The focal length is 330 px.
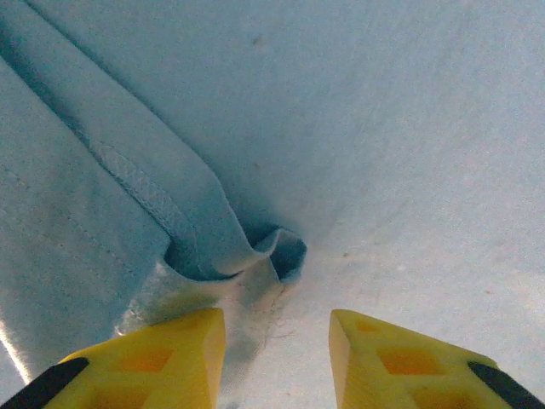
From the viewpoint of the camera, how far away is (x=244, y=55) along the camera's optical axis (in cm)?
7.7

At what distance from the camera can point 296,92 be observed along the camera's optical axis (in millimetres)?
83

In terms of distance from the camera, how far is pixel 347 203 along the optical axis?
3.94 inches

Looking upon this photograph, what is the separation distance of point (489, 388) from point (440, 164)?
0.064 metres

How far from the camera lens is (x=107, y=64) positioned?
73 millimetres

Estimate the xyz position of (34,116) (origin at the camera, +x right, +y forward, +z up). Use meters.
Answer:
(-0.051, 0.070, 0.019)

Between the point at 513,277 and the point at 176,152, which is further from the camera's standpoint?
the point at 513,277

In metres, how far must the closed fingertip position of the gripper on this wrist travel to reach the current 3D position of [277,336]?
0.031

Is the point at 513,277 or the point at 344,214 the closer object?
the point at 344,214

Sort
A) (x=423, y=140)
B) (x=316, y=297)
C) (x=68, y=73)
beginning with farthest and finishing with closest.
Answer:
(x=316, y=297), (x=423, y=140), (x=68, y=73)

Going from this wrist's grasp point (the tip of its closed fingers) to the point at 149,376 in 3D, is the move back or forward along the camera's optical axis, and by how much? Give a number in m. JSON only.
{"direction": "back", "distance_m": 0.035}

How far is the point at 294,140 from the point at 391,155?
1.16 inches

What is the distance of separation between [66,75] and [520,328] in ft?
0.623

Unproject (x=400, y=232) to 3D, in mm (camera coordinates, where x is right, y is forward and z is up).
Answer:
(42, 109, -9)

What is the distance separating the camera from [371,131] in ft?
0.298

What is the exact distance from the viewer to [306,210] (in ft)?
0.324

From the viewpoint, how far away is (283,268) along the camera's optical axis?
0.101m

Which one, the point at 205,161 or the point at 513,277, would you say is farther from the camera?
the point at 513,277

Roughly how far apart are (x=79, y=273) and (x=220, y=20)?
0.228 feet

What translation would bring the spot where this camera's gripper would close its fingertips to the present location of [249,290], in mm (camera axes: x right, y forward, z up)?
(-8, 2, 10)

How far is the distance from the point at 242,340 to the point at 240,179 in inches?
2.14

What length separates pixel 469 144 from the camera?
0.322 ft

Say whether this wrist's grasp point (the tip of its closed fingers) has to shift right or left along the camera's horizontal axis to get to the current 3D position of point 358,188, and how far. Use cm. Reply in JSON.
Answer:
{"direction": "right", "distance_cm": 2.4}

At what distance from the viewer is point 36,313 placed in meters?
0.084

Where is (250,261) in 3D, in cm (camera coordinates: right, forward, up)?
(-0.6, 8.5, -1.5)

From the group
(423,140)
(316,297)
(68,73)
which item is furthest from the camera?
(316,297)
